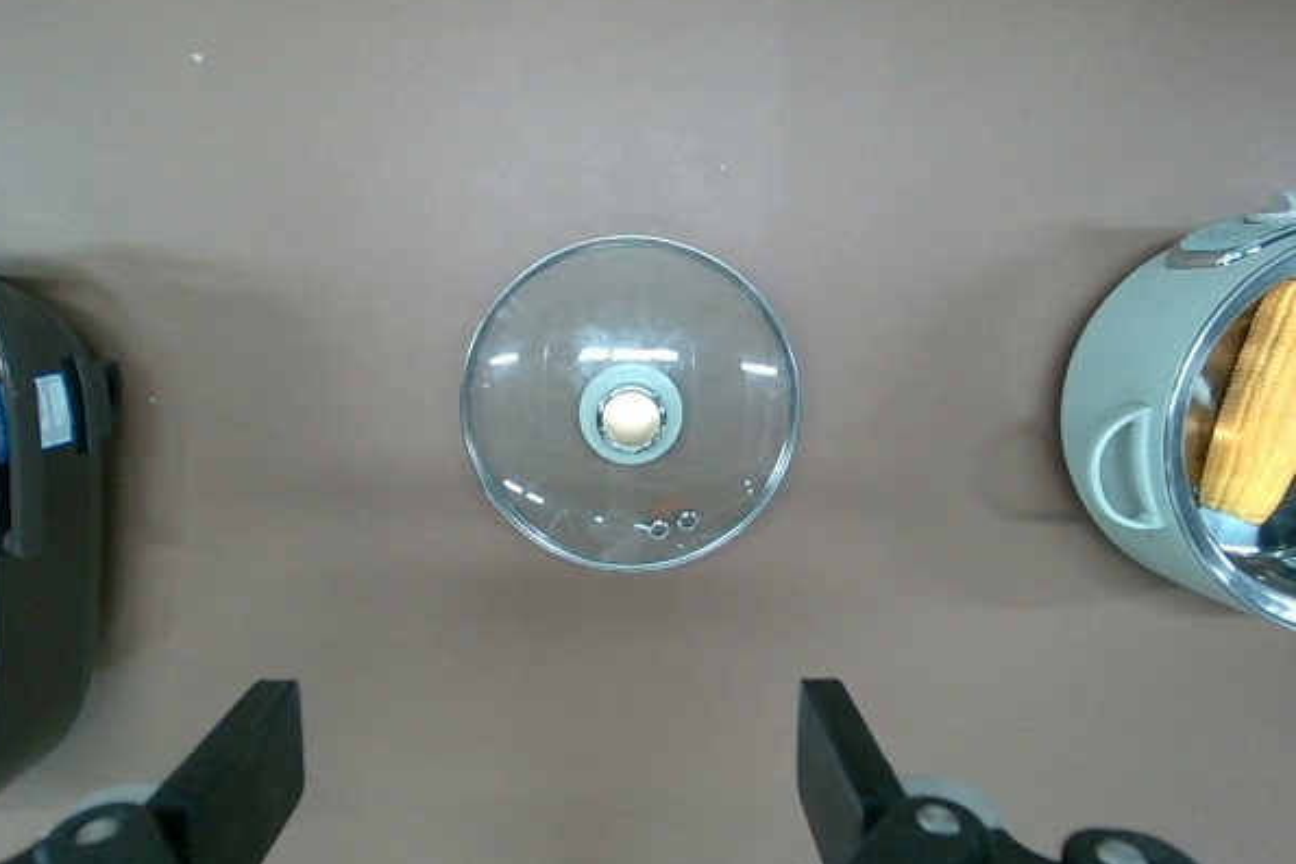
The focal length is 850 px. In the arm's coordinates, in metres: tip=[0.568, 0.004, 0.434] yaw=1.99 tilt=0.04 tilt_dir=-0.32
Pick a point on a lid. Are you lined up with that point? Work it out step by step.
Lid: pixel (630, 375)
Spot straight below the gripper: (608, 401)
Gap right in the image: about 0.015 m
Gap up in the image: about 0.015 m
Image right, in the arm's axes = (cos(yaw), sin(yaw)) = (cos(1.99), sin(1.99)) = (-0.407, 0.913)
Image up, in the arm's axes = (-sin(yaw), cos(yaw)) = (-0.913, -0.407)
Move = gap right * image right + gap up * image up = 0.015 * (-0.407, 0.913) + 0.015 * (-0.913, -0.407) = (-0.020, 0.008) m
New position = tip + move = (0.568, 0.004) + (-0.020, 0.008) = (0.548, 0.012) m
Distance to move = sqrt((-0.020)^2 + 0.008^2) = 0.022 m
Lined up (within 0.02 m)? 0.022 >= 0.02, so no
